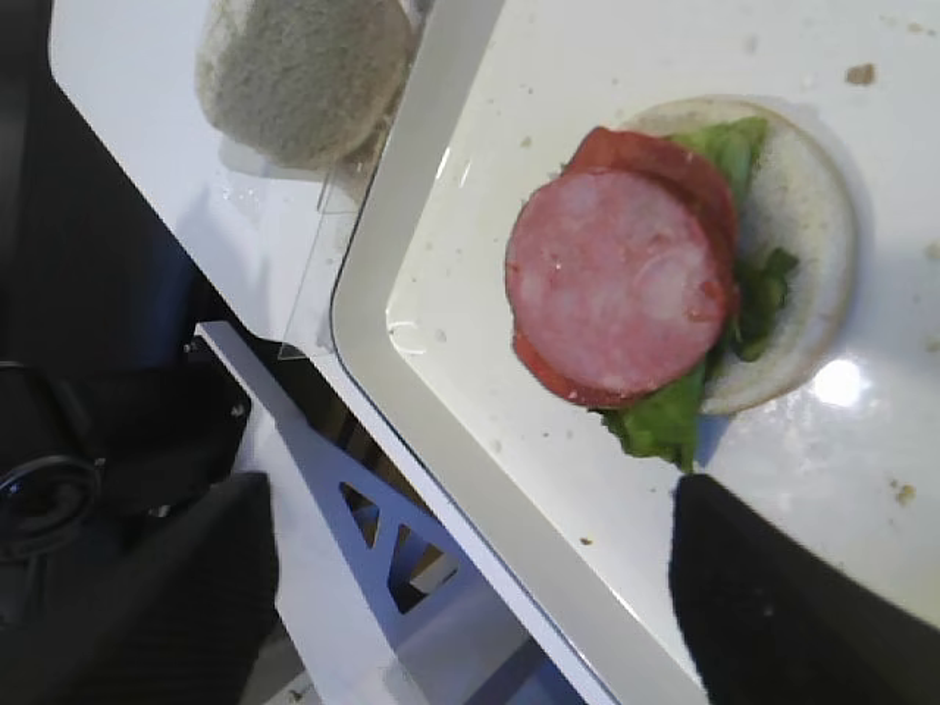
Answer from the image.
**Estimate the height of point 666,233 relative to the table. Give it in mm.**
37

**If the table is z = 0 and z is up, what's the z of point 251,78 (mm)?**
60

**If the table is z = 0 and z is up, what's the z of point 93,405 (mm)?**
76

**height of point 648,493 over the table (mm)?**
0

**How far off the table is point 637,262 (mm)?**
38

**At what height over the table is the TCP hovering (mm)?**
118

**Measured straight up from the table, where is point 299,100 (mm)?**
39

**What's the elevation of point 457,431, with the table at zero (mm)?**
0

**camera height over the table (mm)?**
192

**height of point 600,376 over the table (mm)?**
36

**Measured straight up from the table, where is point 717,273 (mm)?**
33

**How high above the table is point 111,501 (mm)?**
74

